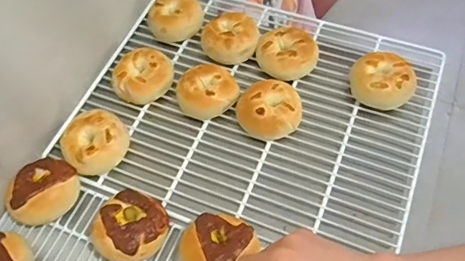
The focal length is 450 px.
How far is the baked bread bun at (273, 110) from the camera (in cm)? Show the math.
Opposite edges: (235, 110), (302, 110)
Physical size ~ 11.8 cm
Apparent size = 302 - 235 = 67 px
Depth = focal length * physical size / apparent size = 450 * 11.8 / 67 = 79.3 cm
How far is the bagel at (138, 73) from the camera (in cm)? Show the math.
Opposite edges: (111, 76), (174, 76)
Physical size ~ 11.7 cm
Apparent size = 174 - 111 = 63 px
Depth = focal length * physical size / apparent size = 450 * 11.7 / 63 = 83.6 cm
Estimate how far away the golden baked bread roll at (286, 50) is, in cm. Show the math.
Opposite edges: (254, 54), (319, 54)
Physical size ~ 12.3 cm
Apparent size = 319 - 254 = 65 px
Depth = focal length * physical size / apparent size = 450 * 12.3 / 65 = 85.2 cm
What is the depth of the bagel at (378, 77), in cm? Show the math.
Opposite edges: (348, 80), (416, 80)
Physical size ~ 12.3 cm
Apparent size = 416 - 348 = 68 px
Depth = focal length * physical size / apparent size = 450 * 12.3 / 68 = 81.4 cm
